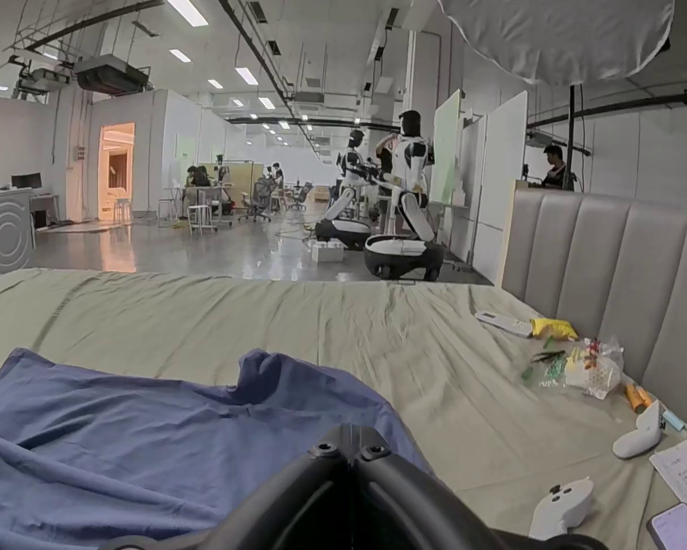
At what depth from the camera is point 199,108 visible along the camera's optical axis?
6.67 meters

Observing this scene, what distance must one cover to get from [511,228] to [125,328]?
3.663 ft

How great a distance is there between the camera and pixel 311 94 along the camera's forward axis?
23.319 feet

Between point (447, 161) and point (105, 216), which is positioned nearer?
point (447, 161)

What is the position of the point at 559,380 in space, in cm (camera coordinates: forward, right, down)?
(46.3, 38.0, 18.3)

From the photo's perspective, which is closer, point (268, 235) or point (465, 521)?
point (465, 521)

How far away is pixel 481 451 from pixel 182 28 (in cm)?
805.9

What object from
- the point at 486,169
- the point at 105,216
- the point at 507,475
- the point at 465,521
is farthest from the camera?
the point at 105,216

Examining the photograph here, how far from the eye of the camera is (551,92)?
19.542ft

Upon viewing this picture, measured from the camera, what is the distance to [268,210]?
261.32 inches

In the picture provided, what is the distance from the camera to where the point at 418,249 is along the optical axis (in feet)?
9.11

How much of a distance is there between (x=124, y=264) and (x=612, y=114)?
9.49 meters

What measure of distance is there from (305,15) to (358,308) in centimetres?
740.1

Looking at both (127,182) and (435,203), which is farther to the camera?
(127,182)

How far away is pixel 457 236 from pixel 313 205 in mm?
3973

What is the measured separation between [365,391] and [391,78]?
774.3 centimetres

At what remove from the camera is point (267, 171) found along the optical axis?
271.93 inches

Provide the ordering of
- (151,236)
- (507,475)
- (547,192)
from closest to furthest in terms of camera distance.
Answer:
(507,475) → (547,192) → (151,236)

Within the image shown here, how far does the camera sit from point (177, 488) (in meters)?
0.25

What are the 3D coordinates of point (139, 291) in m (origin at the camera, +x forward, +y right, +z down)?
(0.781, -0.564, 0.041)

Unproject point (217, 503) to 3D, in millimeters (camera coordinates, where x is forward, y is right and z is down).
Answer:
(243, -123, 217)

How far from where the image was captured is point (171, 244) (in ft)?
13.73

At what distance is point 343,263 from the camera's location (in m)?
3.38
